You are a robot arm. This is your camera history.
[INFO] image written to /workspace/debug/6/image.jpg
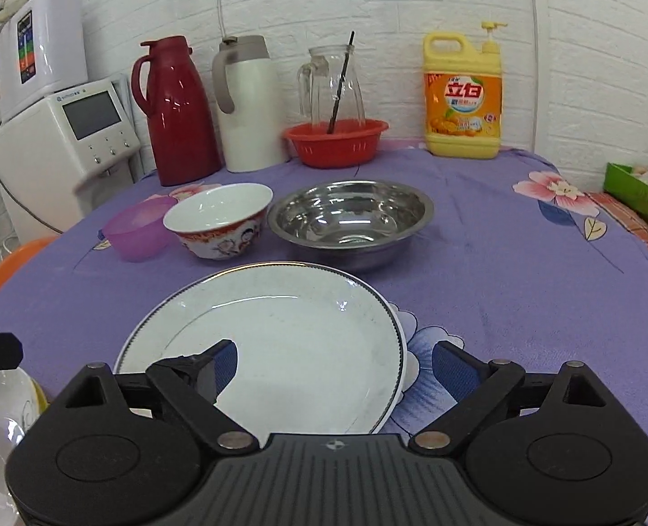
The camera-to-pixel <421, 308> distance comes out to 23.9cm.
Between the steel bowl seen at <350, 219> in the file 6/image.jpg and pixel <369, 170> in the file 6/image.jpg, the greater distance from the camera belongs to pixel <369, 170> in the file 6/image.jpg.
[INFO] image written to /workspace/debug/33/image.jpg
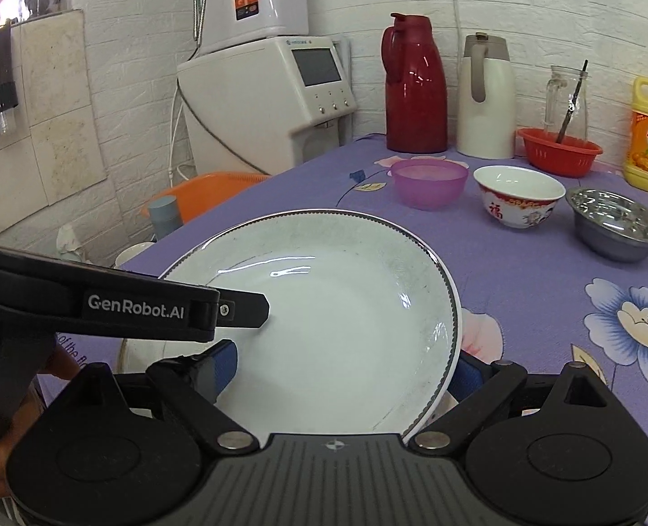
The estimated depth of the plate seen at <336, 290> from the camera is 17.4cm.
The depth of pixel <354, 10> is 69.3cm.
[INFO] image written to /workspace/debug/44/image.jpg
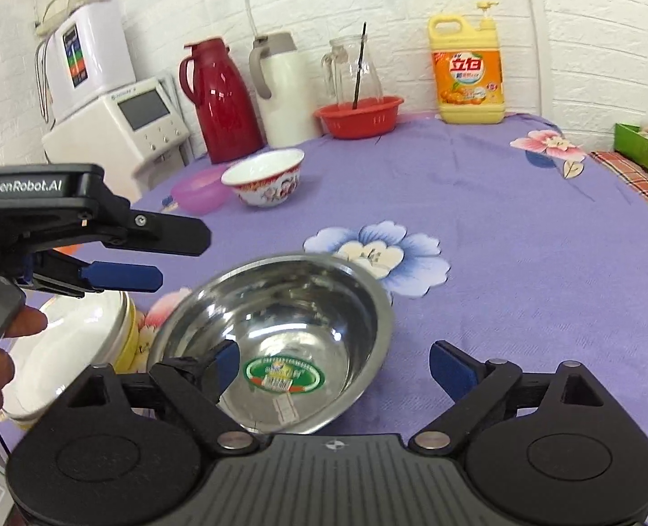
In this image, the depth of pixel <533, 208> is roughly 29.4cm.
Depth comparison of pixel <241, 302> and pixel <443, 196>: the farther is pixel <443, 196>.
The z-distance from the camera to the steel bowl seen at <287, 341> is 21.9cm.
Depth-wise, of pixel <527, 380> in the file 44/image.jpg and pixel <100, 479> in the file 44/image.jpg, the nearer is pixel <100, 479> in the file 44/image.jpg.
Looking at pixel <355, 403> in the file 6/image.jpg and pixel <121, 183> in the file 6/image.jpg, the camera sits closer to pixel <355, 403> in the file 6/image.jpg.
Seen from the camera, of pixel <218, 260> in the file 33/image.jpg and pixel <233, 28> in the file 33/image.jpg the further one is pixel <233, 28> in the file 33/image.jpg.
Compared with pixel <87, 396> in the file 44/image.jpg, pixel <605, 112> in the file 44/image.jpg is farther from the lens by 48.8cm.
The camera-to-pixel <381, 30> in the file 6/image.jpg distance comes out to 54.8cm.
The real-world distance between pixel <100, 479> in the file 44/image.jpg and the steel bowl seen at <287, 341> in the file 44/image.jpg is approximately 18.2cm.
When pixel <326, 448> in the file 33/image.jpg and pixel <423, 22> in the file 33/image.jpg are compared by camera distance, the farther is pixel <423, 22> in the file 33/image.jpg.
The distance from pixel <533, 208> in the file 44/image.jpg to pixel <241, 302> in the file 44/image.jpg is 29.1cm.
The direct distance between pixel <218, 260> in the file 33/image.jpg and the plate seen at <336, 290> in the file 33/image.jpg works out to 7.3cm.
